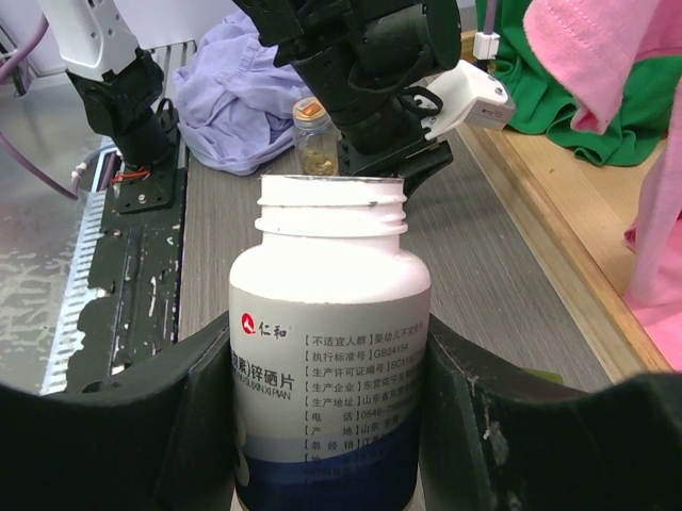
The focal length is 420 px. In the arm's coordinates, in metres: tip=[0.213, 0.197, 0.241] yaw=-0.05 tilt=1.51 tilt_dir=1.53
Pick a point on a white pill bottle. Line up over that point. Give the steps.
White pill bottle: pixel (330, 300)
Spot straight below the gripper: (351, 453)
Gap right in the picture ≈ 0.005 m, after correcting for the viewing angle (in raw pixels, the point is left of the landing spot)
Gap up in the picture ≈ -0.031 m, after correcting for the viewing angle (in raw pixels, the point is above the landing spot)
Picture right, in the arm's axes = (cos(yaw), sin(yaw)) = (cos(-0.05), sin(-0.05)) = (0.999, -0.050)
Picture up, in the arm's axes = (-sin(yaw), cos(yaw)) = (0.050, 0.999)
Move = gap right * picture right + gap up * picture up = 0.005 * (0.999, -0.050) + (-0.031) * (0.050, 0.999) = (0.003, -0.031) m
Target = tip + move = (0.213, 0.197) + (0.003, -0.031) = (0.216, 0.166) m
Distance to move = sqrt(0.003^2 + (-0.031)^2) = 0.031 m
Lined up already (within 0.02 m)? 0.031 >= 0.02, so no
